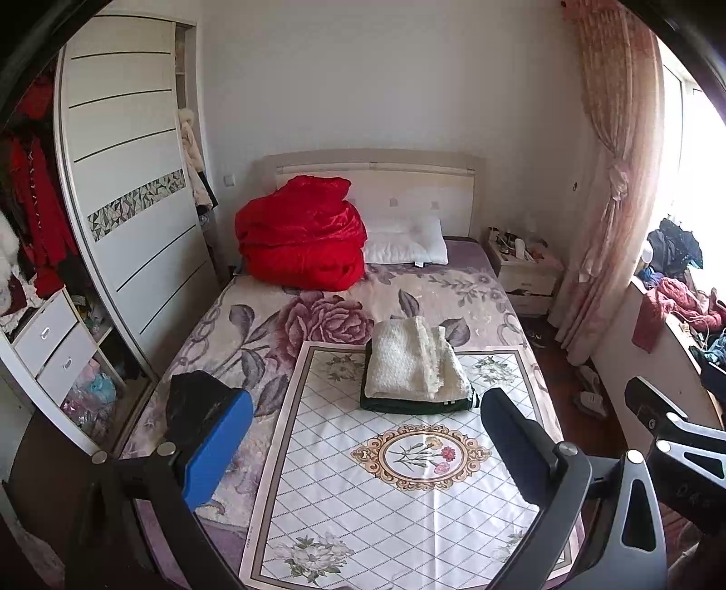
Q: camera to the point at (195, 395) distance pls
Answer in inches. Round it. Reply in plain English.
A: The camera is separated from the point at (195, 395) by 27 inches.
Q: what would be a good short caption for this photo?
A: robot grippers over a bed
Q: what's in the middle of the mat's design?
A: it has an ornate oval frame with flowers inside.
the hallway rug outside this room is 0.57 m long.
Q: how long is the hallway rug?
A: the hallway rug is 0.57 m long.
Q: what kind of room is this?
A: a bedroom
